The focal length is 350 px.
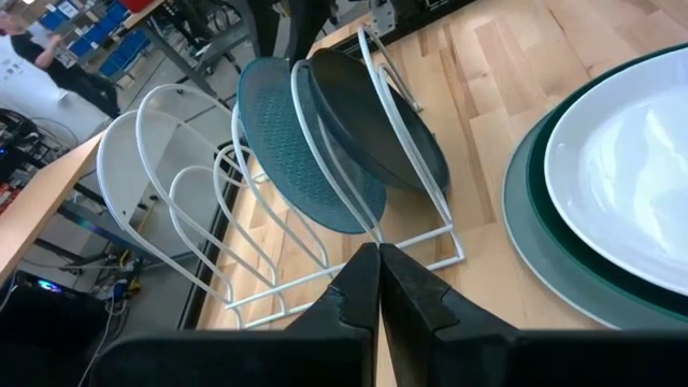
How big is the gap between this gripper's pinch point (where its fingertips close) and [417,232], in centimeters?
27.7

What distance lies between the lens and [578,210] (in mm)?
284

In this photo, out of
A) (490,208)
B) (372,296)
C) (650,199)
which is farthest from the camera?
(490,208)

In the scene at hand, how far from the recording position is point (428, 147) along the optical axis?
1.307 ft

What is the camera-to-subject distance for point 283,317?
0.407 meters

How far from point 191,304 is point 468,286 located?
36.6 cm

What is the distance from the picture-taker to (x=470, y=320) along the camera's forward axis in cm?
6.0

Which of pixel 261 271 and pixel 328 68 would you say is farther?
pixel 261 271

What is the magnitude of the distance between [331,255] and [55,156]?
269.6 centimetres

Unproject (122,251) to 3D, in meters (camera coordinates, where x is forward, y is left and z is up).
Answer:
(2.463, 1.605, -0.383)

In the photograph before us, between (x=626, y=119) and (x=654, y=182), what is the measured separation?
6.9 centimetres

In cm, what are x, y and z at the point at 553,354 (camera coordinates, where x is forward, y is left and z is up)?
(3.5, -2.1, -1.6)

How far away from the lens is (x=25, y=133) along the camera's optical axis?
2135 mm

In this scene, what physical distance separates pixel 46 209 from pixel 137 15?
1.702 m

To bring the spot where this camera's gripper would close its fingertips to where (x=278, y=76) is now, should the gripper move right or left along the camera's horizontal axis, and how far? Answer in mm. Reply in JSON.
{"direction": "left", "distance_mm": 74}

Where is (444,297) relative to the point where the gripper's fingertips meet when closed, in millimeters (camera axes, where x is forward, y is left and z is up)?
(-40, -9, -1)

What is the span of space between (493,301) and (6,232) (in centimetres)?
211.7

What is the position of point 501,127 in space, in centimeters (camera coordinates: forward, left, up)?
(40.5, -18.0, 8.2)

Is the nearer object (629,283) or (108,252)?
(629,283)

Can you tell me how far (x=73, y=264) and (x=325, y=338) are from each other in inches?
130.68

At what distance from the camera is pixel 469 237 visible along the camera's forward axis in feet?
1.131

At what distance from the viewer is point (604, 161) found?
31.5 centimetres

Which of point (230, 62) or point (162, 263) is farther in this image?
point (230, 62)

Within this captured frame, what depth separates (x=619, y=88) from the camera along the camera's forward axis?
1.030 ft

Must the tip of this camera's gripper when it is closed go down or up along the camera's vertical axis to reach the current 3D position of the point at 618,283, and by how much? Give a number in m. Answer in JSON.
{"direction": "down", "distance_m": 0.038}

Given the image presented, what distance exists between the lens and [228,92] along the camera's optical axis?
3.117 m

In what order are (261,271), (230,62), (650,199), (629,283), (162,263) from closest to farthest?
(629,283), (650,199), (261,271), (162,263), (230,62)
